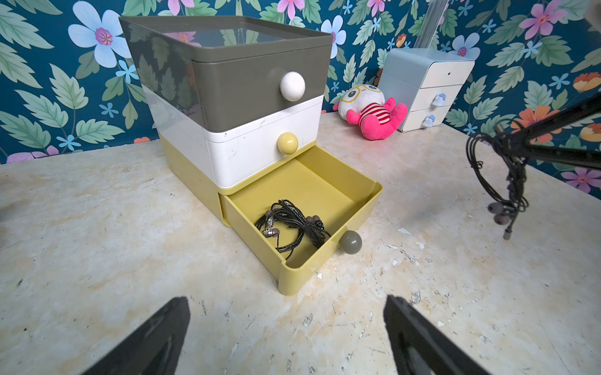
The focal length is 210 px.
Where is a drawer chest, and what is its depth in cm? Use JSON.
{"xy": [424, 74], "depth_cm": 48.5}
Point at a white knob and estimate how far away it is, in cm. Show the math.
Location: (293, 82)
Edge pixels: (280, 86), (305, 86)
Size in the image = 305 - 280 = 25 px
Actual size: about 2.8 cm
Distance = focal length * actual size / size in the image = 210 * 2.8 / 25 = 23.5 cm
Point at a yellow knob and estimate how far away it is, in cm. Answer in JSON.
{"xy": [286, 141], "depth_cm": 27.8}
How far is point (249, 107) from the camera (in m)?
0.226
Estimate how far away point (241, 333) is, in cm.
22.0
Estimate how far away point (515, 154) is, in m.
0.186
